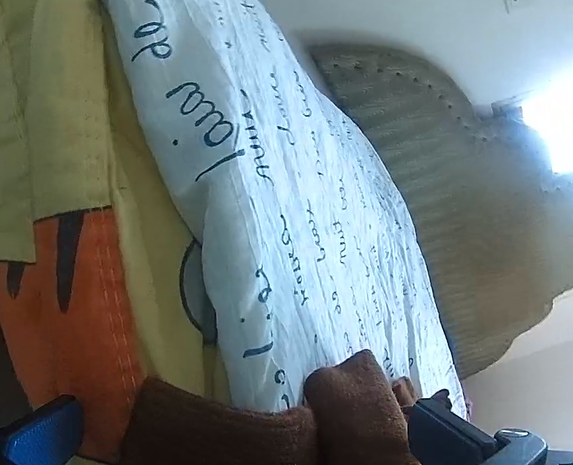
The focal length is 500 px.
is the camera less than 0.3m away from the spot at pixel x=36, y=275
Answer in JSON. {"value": true}
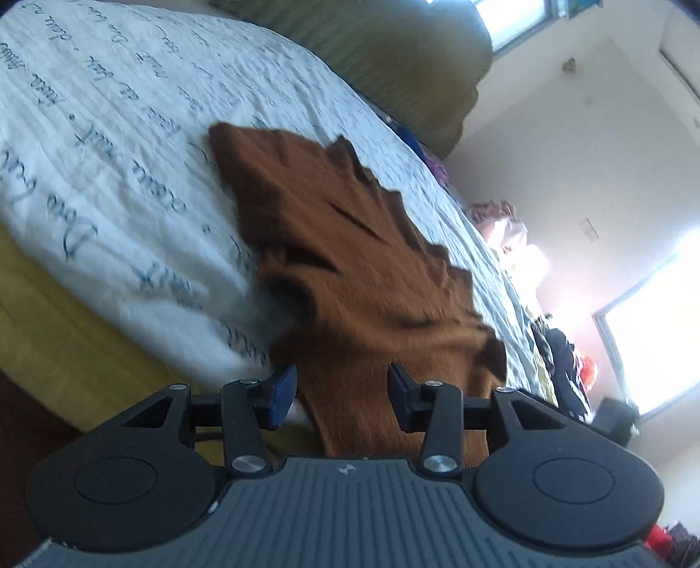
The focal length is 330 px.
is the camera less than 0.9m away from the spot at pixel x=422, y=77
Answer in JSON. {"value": false}
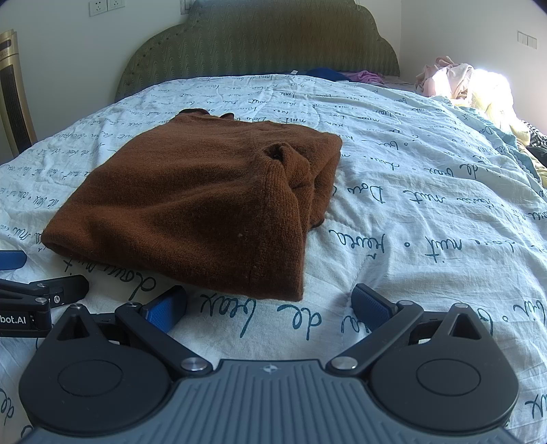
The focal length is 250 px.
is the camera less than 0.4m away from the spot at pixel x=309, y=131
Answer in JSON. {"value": true}
